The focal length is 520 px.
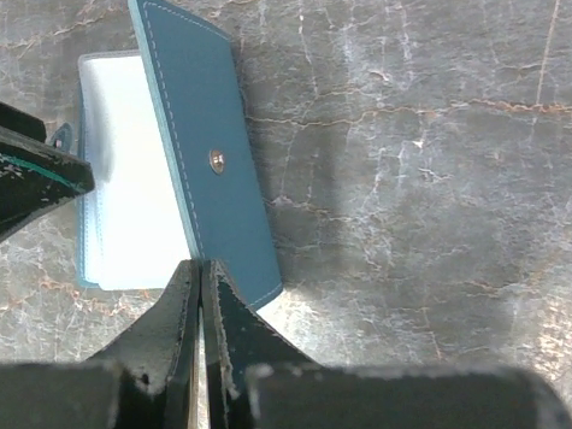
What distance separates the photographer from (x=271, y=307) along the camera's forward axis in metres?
0.207

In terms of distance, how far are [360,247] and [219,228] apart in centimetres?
6.0

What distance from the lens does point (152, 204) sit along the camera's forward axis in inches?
8.06

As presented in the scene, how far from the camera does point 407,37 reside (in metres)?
0.196

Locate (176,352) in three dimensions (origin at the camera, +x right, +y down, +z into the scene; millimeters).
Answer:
(-17, 22, 81)

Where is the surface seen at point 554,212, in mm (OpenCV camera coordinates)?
(83, -1, 177)

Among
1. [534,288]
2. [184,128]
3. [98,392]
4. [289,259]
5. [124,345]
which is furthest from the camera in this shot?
[289,259]

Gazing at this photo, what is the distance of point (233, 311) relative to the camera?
0.334 feet

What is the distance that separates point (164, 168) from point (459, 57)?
0.115m

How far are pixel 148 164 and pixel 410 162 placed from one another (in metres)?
0.100

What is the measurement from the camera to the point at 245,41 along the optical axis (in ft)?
0.718

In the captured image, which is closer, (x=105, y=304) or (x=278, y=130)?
(x=278, y=130)

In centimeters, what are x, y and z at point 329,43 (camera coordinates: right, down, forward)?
(1.6, -6.6, 20.6)

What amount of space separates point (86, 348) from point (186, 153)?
0.449 ft

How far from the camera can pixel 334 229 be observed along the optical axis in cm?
20.1

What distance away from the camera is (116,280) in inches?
8.11

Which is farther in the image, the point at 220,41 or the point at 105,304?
the point at 105,304

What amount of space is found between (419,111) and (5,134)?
14.6cm

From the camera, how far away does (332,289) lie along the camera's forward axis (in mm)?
199

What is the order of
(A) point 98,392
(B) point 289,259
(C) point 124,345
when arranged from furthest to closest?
1. (B) point 289,259
2. (C) point 124,345
3. (A) point 98,392

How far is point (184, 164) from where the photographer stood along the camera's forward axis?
149mm

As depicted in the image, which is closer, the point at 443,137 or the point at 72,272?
the point at 443,137

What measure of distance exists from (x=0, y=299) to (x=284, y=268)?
6.43 inches
